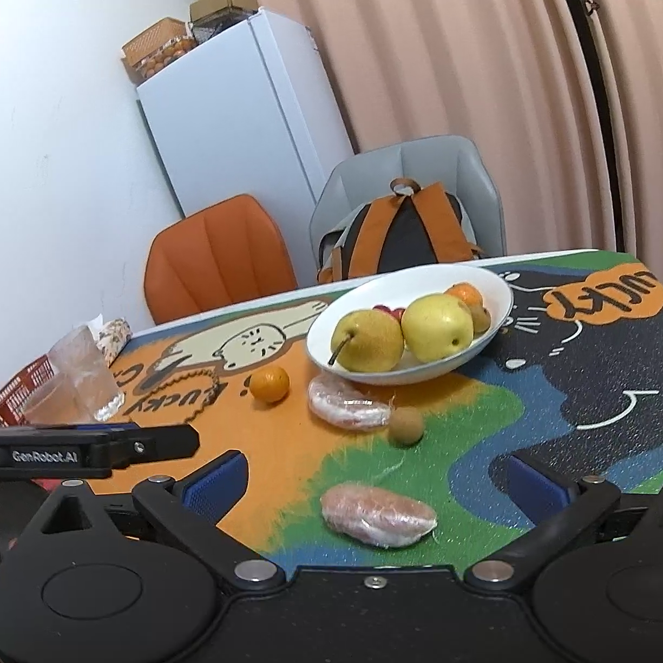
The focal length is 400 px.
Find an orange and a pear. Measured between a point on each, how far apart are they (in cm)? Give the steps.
Orange: pixel (269, 384), depth: about 38.6 cm
Pear: pixel (374, 348), depth: about 32.6 cm
Offset in the image plane: about 10.9 cm
Depth offset = 38.6 - 32.6 = 6.0 cm
Distance = sqrt(offset in the image plane^2 + depth offset^2) = sqrt(10.9^2 + 6.0^2) = 12.4 cm
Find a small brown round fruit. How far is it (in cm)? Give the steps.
Pixel: (407, 421)
Opposite edges: (405, 407), (405, 446)
Apparent span = 446 - 407 = 39 px
Physical span: about 2.9 cm
Depth = focal length * physical span / apparent span = 400 * 2.9 / 39 = 29.7 cm
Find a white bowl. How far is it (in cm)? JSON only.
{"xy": [395, 289], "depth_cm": 47.6}
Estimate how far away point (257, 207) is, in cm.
113.5
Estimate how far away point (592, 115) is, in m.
1.149
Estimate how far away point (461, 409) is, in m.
0.318
